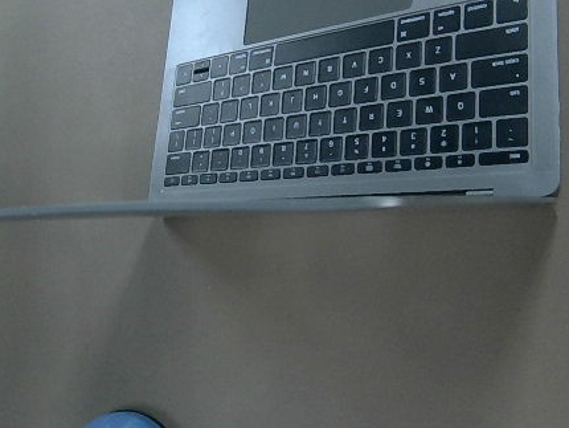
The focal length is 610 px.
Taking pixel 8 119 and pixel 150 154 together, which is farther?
pixel 8 119

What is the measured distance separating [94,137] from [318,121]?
0.246 metres

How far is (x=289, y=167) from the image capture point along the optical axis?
1.359 ft

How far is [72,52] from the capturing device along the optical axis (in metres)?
0.598

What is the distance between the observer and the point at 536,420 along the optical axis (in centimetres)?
31.3

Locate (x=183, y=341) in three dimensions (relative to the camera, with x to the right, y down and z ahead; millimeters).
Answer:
(-74, 92, 454)

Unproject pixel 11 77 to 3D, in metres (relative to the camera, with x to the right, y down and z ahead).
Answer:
(-0.295, -0.147, 0.654)

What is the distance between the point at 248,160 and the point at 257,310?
10.5cm

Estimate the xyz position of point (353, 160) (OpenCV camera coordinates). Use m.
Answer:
(0.044, -0.034, 0.386)

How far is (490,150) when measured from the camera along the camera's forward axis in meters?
0.338

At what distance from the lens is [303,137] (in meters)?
0.411

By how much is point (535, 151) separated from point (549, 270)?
63 mm

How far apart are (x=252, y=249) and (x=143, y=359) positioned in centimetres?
12.7

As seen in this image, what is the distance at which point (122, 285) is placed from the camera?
500 mm

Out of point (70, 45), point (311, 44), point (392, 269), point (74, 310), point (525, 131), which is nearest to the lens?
point (525, 131)

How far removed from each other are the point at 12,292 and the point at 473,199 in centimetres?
44.3

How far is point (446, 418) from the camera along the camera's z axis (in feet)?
1.110

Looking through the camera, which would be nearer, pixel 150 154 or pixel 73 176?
pixel 150 154

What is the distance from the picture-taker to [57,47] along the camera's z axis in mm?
615

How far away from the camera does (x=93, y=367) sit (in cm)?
50.3

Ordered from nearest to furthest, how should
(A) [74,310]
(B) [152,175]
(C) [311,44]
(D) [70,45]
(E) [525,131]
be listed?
1. (E) [525,131]
2. (C) [311,44]
3. (B) [152,175]
4. (A) [74,310]
5. (D) [70,45]

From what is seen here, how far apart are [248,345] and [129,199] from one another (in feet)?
0.568

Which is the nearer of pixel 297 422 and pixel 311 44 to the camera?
pixel 297 422
